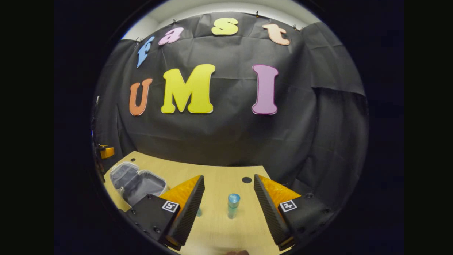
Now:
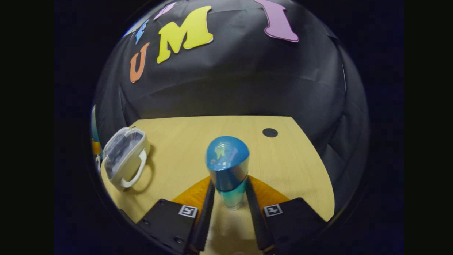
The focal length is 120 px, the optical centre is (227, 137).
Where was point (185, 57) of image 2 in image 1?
[188, 118]
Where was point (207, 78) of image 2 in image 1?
[201, 140]
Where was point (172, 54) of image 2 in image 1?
[177, 111]
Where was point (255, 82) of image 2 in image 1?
[238, 146]
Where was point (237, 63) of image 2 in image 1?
[227, 131]
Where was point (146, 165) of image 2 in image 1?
hidden
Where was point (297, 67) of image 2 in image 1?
[272, 134]
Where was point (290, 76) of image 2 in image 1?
[265, 142]
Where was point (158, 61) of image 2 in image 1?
[162, 111]
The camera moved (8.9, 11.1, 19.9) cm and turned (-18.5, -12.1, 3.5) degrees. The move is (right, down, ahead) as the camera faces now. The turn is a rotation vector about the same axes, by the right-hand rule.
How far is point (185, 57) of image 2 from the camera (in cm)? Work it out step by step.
Same point in image 1: (188, 118)
Lens distortion: too large to triangulate
Depth ≈ 44.5 cm
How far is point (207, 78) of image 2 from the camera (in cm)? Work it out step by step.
Same point in image 1: (201, 140)
Lens distortion: too large to triangulate
Depth ≈ 51.2 cm
